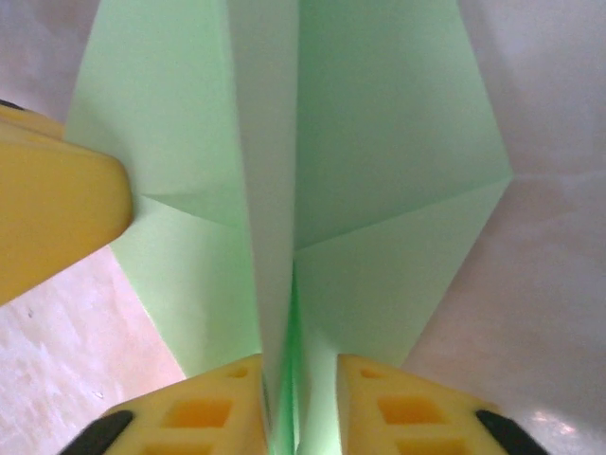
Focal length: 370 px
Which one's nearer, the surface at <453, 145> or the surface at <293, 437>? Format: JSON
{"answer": "surface at <453, 145>"}

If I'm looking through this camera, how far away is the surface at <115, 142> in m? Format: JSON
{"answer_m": 0.107}

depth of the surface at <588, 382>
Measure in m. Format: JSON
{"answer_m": 0.077}

